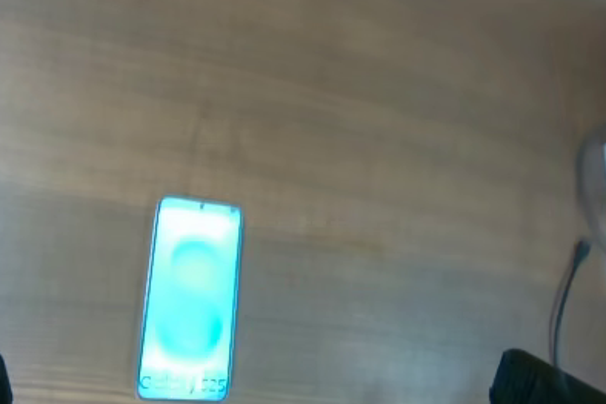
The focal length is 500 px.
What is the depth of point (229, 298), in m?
0.398
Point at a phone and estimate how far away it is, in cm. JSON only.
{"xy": [194, 269], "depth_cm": 39.3}
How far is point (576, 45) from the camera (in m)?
0.632
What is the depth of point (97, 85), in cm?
40.0
